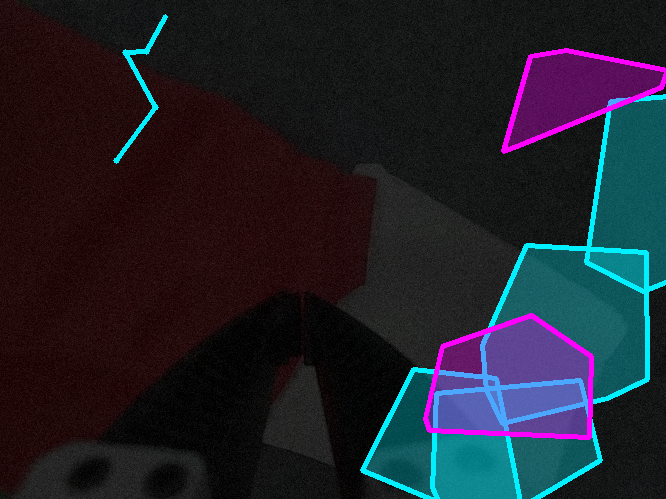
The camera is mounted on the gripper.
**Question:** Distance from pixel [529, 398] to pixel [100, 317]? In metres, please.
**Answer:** 0.217 meters

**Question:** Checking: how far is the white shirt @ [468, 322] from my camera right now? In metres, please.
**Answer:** 0.244 meters

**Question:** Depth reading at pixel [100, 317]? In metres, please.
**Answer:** 0.213 meters

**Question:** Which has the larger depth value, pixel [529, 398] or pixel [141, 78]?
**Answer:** pixel [529, 398]

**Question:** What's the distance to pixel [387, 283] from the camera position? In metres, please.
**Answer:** 0.229 meters

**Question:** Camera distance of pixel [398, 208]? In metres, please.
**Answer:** 0.225 meters

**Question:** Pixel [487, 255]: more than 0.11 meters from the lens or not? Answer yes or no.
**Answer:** yes

